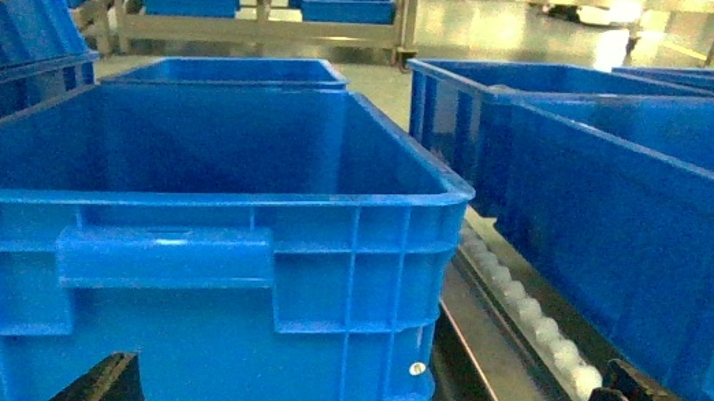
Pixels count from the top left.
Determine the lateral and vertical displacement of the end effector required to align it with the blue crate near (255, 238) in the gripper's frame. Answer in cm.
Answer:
left 4.1cm / down 6.7cm
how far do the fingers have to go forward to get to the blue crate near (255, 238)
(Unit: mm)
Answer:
about 153mm
